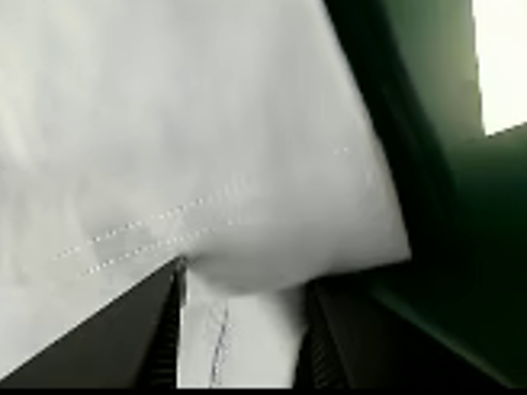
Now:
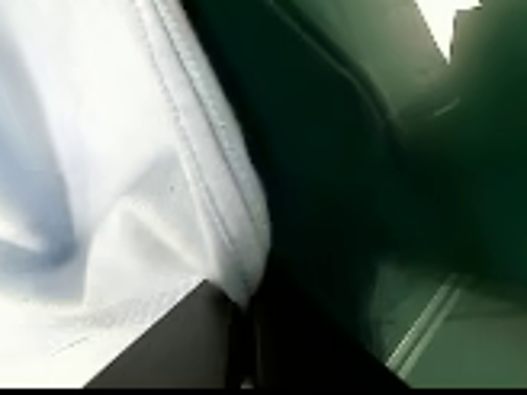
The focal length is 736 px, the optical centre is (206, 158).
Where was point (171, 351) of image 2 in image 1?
on the gripper
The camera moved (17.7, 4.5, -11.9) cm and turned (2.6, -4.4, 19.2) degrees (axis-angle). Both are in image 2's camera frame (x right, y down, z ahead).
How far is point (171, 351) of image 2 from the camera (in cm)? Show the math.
Match in image 1: it moves with the camera, so can't triangulate
Depth ≈ 11.8 cm
